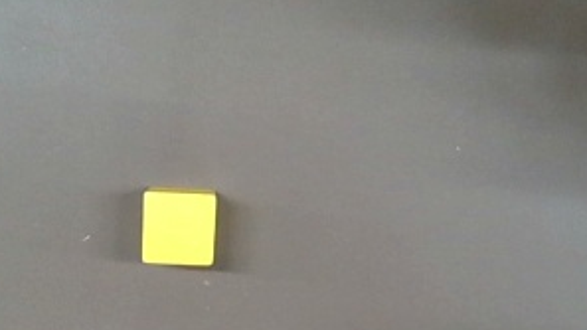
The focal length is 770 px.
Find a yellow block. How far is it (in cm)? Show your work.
Pixel: (178, 218)
Edge pixels: (179, 190), (179, 263)
Apparent size = 263 - 190 = 73 px
Physical size ~ 5.0 cm
Depth = focal length * physical size / apparent size = 770 * 5.0 / 73 = 52.7 cm
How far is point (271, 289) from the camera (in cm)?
58.5
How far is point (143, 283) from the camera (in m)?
0.585
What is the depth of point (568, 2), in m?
0.546
